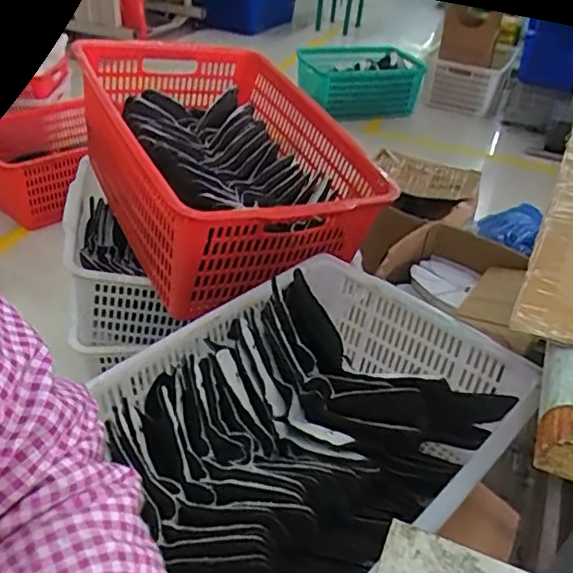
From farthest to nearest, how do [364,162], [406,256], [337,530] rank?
[406,256] → [364,162] → [337,530]

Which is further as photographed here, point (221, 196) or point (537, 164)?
point (537, 164)

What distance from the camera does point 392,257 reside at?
1.376 metres

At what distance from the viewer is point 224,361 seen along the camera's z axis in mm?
734

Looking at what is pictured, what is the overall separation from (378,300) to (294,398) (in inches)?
10.44

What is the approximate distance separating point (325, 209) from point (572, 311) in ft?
1.485

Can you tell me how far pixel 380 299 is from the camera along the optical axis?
3.014 ft

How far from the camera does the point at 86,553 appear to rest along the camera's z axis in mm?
268

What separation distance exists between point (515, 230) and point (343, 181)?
0.935 meters

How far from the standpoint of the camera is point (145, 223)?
3.175 ft

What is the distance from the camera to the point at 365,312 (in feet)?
3.104

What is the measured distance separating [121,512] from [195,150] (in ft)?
2.746

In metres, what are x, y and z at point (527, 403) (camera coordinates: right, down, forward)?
(0.297, 0.144, 0.738)

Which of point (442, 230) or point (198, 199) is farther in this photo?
point (442, 230)

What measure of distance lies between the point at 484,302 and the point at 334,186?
418mm

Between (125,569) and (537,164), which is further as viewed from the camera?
(537,164)

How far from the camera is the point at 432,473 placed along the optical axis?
0.715m

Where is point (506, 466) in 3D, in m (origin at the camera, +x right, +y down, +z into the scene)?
(0.482, 0.394, 1.310)

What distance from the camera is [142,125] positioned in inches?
40.75

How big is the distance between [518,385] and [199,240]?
1.574 ft

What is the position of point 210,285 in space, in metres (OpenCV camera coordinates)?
(-0.119, -0.002, 0.936)

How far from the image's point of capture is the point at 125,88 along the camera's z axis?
117.3 centimetres

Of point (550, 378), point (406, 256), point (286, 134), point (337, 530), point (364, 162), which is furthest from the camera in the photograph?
point (406, 256)
